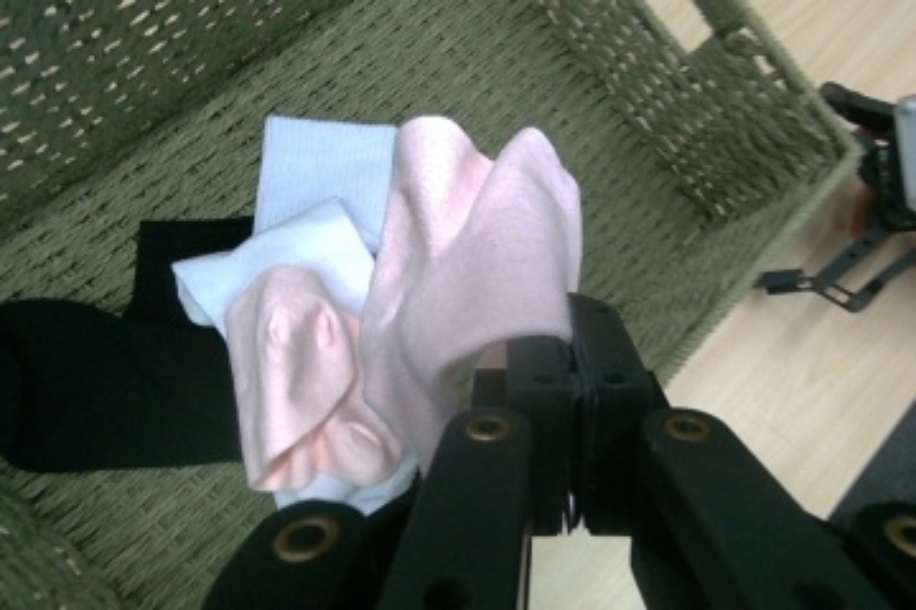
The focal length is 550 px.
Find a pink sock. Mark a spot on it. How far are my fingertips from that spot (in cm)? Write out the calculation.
Where the fingertips would meet: pixel (551, 341), depth ≈ 11.4 cm
Pink sock: pixel (314, 430), depth ≈ 23.3 cm
Ahead = object depth - fingertip depth = 23.3 - 11.4 = 11.9 cm
Right of the fingertips ≈ -9.0 cm
Down from the fingertips ≈ 4.6 cm
Total distance = √(ahead² + right² + down²) = √(11.9² + (-9.0)² + 4.6²) = 15.6 cm
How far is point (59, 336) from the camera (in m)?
0.246
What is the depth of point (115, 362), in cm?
25.0
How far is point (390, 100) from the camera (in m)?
0.312
